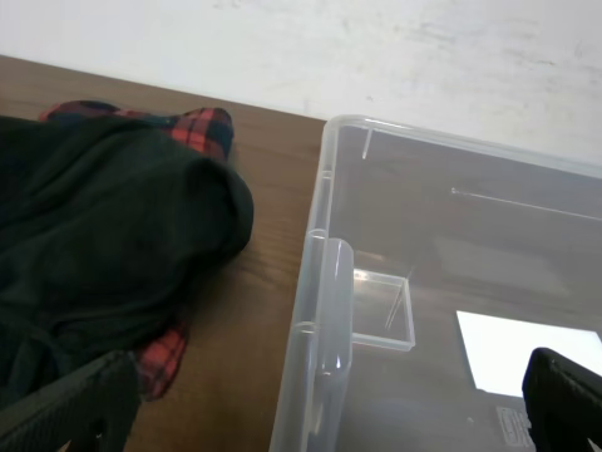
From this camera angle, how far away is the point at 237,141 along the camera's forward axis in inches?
20.51

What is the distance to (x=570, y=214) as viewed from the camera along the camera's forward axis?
0.988 ft

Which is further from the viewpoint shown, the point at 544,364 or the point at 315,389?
the point at 315,389

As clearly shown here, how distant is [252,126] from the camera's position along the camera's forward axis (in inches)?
22.24

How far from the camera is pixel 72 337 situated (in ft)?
0.738

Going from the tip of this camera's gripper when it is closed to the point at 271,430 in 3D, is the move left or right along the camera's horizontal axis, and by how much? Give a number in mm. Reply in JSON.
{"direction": "left", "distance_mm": 22}

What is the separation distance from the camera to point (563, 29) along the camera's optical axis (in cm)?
50.3

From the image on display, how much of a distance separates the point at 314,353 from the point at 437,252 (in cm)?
23.0

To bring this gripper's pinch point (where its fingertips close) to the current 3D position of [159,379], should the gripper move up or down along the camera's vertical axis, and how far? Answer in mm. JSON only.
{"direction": "down", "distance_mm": 58}

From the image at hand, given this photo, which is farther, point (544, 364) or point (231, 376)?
point (231, 376)

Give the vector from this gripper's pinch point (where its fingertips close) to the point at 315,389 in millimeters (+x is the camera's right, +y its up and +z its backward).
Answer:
(0, -17, -32)

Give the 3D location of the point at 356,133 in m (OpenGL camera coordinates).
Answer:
(0.039, 0.064, -0.281)

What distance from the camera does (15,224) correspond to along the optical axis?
9.72 inches

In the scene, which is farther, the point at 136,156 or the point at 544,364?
the point at 136,156

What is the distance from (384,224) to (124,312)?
197 mm

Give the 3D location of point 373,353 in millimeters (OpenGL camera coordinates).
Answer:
(52, -92, -290)

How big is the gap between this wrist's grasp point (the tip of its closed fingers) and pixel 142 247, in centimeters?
17.1

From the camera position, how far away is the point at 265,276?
1.113ft

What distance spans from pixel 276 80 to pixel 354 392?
0.468 m

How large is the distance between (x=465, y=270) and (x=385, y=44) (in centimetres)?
35.3

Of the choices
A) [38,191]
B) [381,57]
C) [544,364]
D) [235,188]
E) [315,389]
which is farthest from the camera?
[381,57]

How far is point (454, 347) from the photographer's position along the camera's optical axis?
0.994 feet

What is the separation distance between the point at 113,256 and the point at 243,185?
0.271ft

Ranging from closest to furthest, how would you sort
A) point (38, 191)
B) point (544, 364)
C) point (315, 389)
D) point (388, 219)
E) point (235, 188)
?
1. point (544, 364)
2. point (315, 389)
3. point (235, 188)
4. point (38, 191)
5. point (388, 219)

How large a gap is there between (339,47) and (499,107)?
9.69 inches

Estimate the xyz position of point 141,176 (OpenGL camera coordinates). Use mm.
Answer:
(-98, 31, -256)

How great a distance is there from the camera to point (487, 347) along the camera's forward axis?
30.6cm
